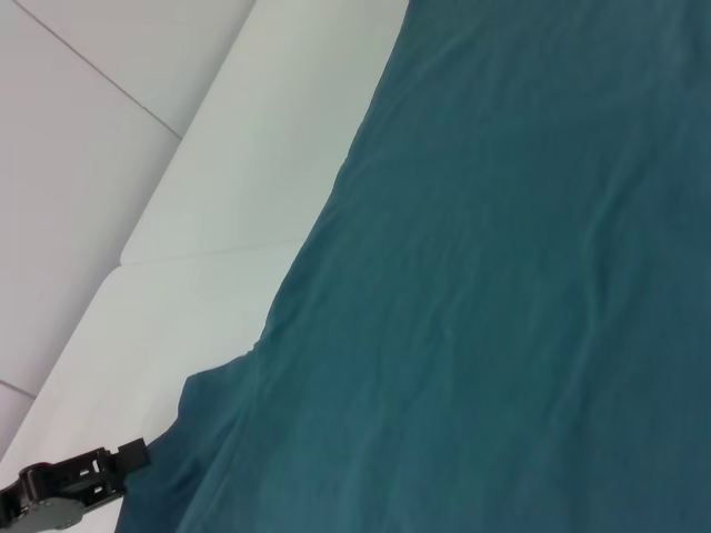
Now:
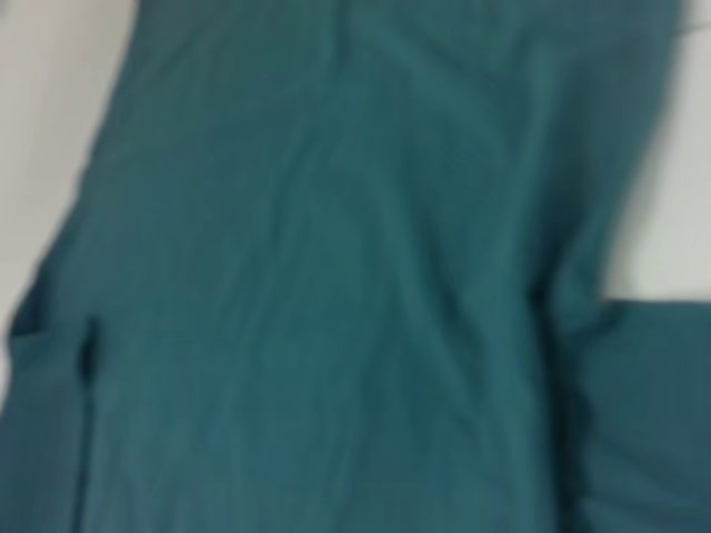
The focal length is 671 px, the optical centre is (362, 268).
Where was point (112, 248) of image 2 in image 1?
[377, 254]
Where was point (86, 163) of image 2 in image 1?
[348, 161]
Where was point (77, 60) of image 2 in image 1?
[341, 55]
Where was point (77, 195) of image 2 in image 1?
[336, 193]
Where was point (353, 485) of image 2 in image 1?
out of view
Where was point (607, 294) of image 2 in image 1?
out of view
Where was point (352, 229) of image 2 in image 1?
out of view
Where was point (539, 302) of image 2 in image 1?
out of view
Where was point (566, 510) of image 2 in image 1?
out of view
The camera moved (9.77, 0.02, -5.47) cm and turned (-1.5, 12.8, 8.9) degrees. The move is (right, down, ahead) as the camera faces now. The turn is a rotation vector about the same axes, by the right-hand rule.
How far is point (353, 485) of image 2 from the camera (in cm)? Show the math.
In image 1: out of view, so can't triangulate
Estimated depth ≈ 32.1 cm
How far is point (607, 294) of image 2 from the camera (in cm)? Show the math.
In image 1: out of view, so can't triangulate
Estimated depth ≈ 29.5 cm
